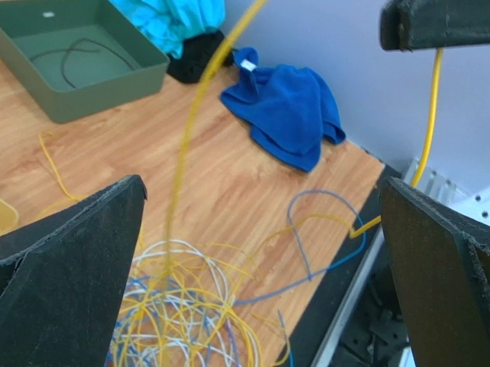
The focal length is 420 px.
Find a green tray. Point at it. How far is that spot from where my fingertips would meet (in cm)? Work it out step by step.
Where the fingertips would meet: at (260, 190), depth: about 14.9 cm
Green tray: at (88, 65), depth: about 65.6 cm
Forward = object depth - fingertip depth = 65.6 - 14.9 = 50.7 cm
Right of the fingertips: about -27.2 cm
Down from the fingertips: about -13.0 cm
Total distance = sqrt(forward^2 + right^2 + down^2) = sqrt(50.7^2 + (-27.2)^2 + (-13.0)^2) = 59.0 cm
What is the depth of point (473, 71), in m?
0.646
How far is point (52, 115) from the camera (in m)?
0.551
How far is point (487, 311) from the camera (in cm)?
7.8
